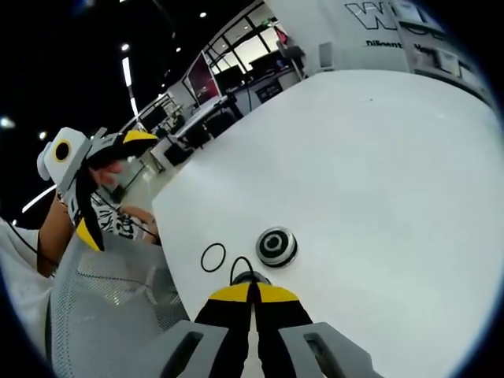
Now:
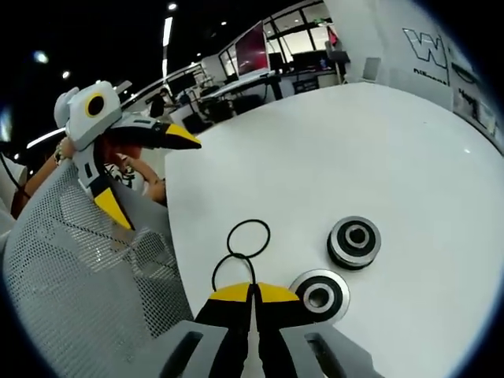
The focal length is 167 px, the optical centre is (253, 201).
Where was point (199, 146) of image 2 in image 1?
moved
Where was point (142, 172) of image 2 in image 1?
[137, 215]
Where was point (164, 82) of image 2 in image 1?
[138, 120]
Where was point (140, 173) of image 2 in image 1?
[136, 217]
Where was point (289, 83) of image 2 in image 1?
[253, 93]
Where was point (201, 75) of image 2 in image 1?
[170, 104]
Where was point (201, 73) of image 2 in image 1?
[171, 103]
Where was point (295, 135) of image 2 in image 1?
[245, 160]
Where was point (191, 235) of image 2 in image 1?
[180, 263]
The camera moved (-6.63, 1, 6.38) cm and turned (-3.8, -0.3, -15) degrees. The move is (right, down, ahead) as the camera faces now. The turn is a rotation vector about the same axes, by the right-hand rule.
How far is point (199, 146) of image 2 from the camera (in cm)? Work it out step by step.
Match in image 1: it moved, so can't triangulate
Depth ≈ 18.6 cm
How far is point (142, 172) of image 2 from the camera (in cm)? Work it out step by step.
Match in image 1: (137, 215)
Lens distortion: too large to triangulate
Depth ≈ 58.8 cm
